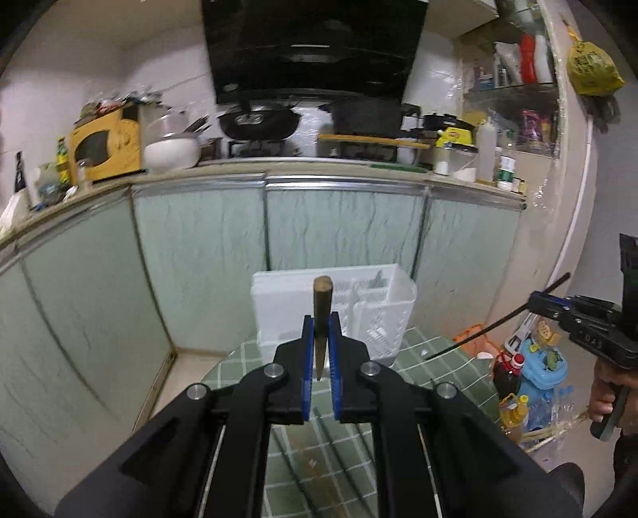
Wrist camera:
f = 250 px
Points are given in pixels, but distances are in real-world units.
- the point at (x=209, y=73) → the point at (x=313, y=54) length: 55.3 cm
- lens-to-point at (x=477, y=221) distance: 66.4 cm
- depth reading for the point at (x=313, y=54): 74.8 cm
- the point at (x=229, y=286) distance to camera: 74.9 cm
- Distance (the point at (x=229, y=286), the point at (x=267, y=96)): 88.8 cm
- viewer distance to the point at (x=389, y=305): 34.8 cm
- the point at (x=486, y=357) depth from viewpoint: 69.2 cm
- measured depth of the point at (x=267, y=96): 94.5 cm
